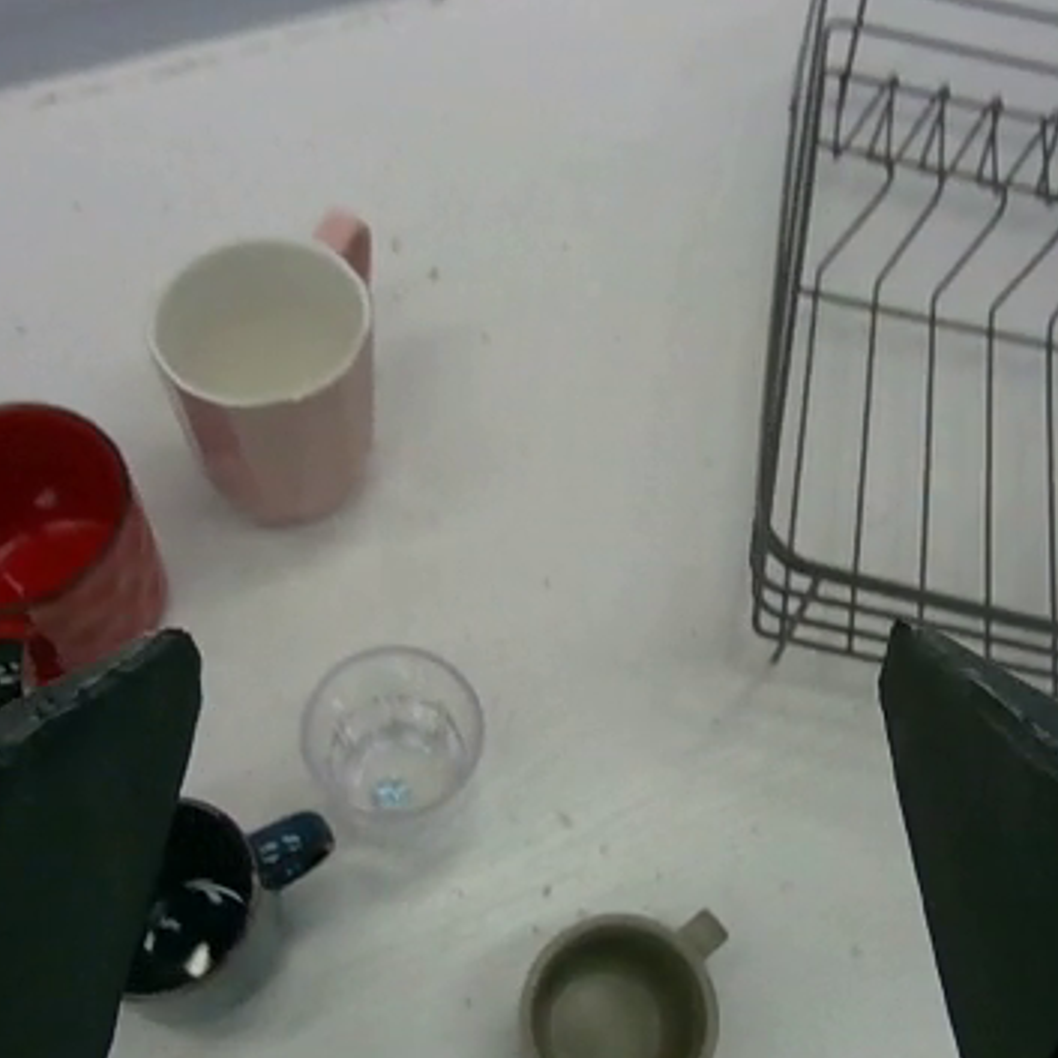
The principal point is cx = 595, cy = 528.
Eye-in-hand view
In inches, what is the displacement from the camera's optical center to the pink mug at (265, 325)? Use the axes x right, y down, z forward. (-5.2, -3.2, 18.4)
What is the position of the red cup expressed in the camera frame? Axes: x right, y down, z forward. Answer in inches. (-9.5, 0.1, 18.9)
